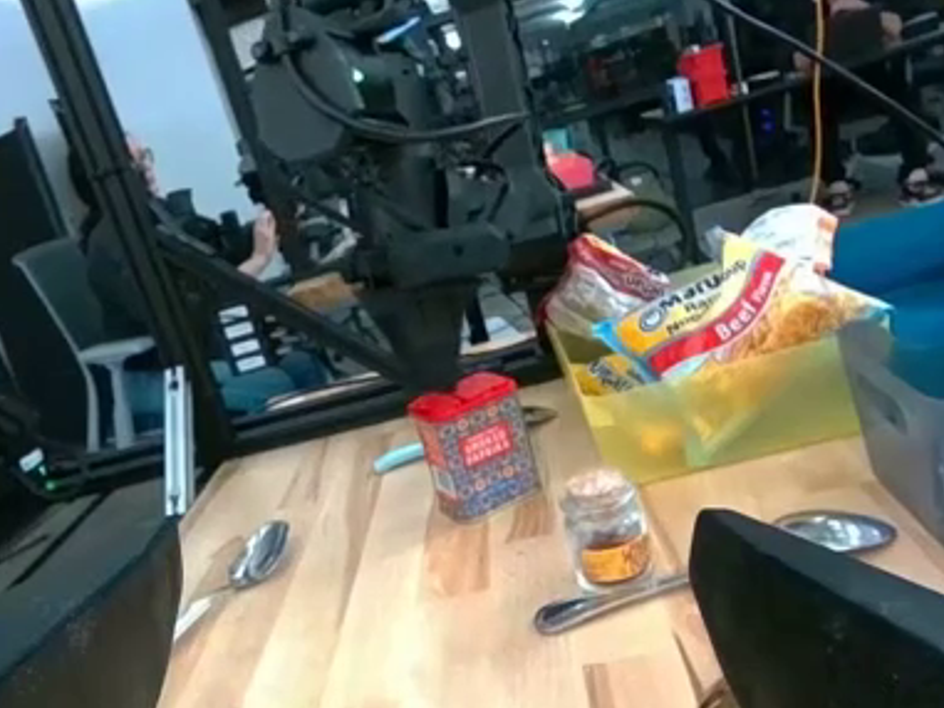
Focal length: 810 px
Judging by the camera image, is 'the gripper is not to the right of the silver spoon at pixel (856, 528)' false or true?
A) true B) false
A)
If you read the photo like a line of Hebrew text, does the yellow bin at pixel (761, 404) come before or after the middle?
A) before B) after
A)
